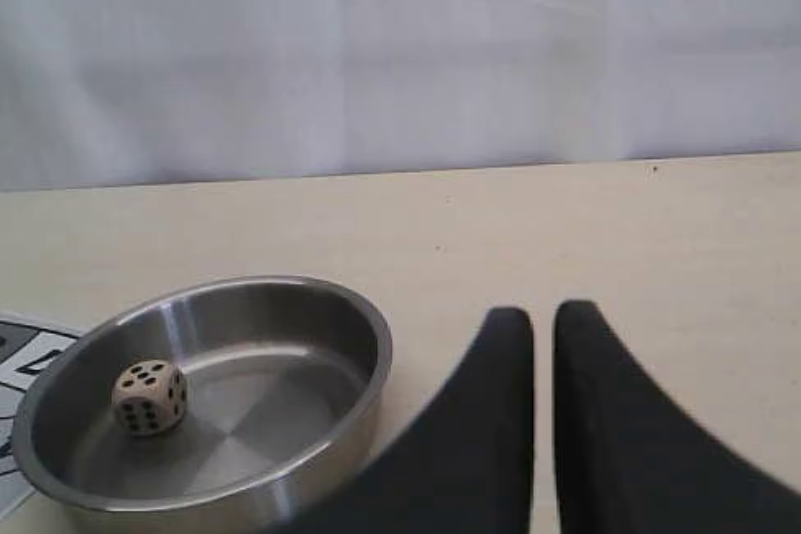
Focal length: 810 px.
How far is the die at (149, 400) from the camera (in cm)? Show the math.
Actual size ≈ 3.9 cm
Edge pixels: (149, 360), (149, 436)
Size in pixels = 436 - 360 = 76 px
Depth = focal length × actual size / size in pixels = 810 × 3.9 / 76 = 41.6 cm
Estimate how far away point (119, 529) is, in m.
0.343
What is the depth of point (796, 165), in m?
0.723
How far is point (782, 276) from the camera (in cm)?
55.4
